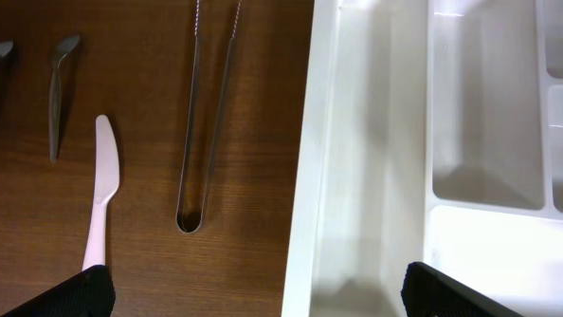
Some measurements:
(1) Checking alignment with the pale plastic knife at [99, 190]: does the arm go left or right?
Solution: left
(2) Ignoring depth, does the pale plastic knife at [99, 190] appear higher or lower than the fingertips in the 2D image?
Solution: higher
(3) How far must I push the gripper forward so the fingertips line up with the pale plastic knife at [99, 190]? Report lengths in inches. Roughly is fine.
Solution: 6 in
